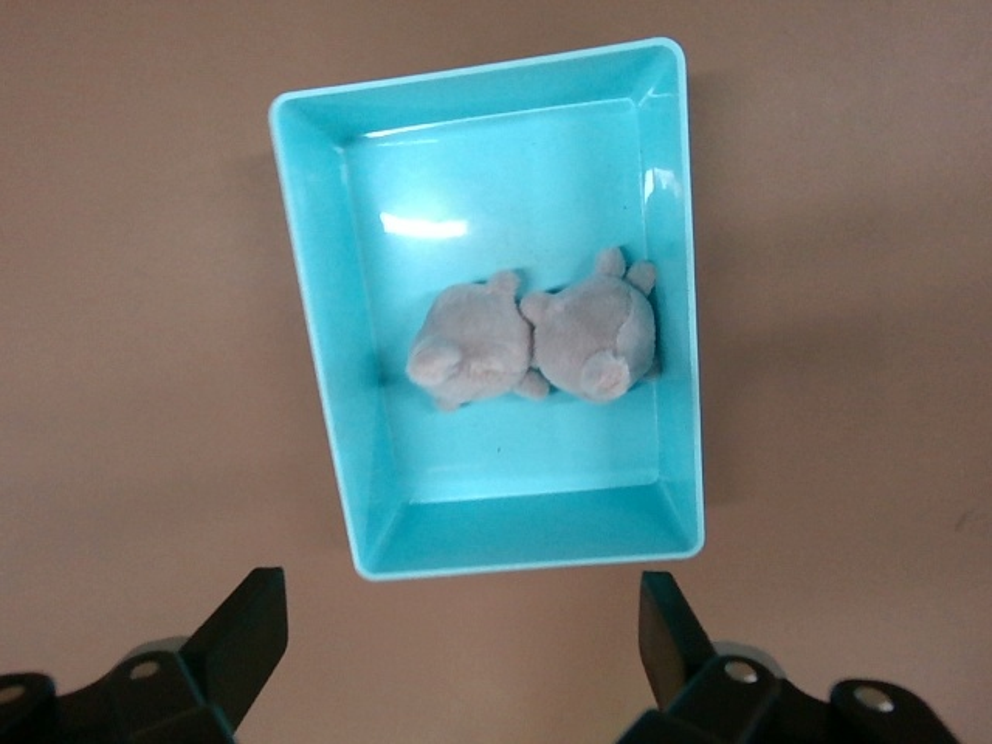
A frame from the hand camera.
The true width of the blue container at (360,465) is 24.4 cm.
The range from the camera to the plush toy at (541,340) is 42.9 cm.
